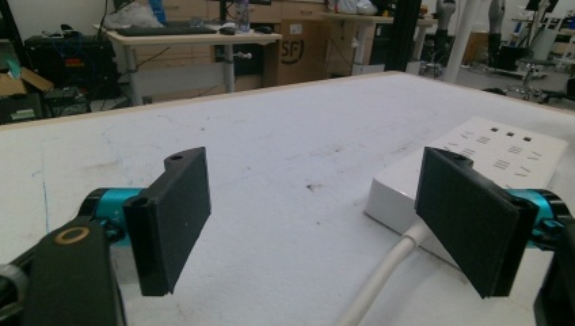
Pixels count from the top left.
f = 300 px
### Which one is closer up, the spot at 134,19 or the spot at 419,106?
spot at 419,106

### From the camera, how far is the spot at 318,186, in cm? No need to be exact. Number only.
24

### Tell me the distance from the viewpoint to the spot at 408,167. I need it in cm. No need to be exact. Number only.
21

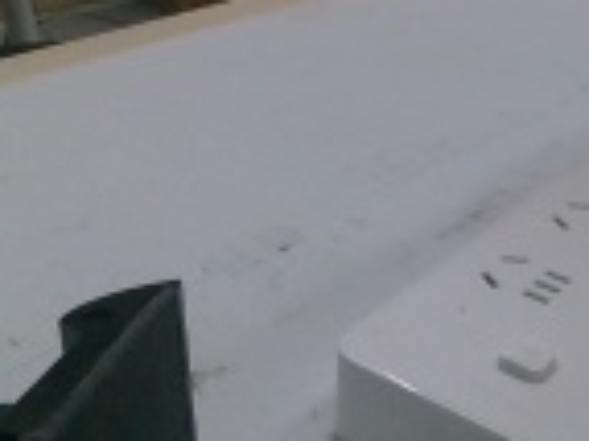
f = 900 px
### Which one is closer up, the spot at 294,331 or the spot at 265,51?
spot at 294,331

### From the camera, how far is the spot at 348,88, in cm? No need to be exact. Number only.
45

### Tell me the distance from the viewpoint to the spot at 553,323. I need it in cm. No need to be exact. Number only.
23

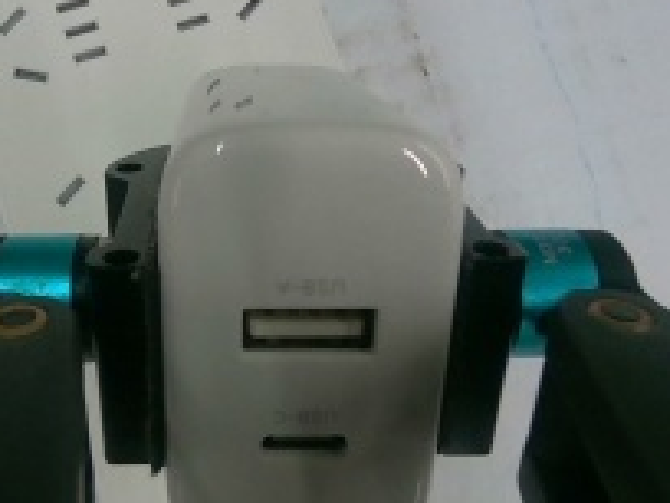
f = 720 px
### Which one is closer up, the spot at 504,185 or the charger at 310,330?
charger at 310,330

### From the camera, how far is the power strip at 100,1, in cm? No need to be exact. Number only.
16

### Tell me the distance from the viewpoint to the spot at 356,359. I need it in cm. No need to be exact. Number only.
9

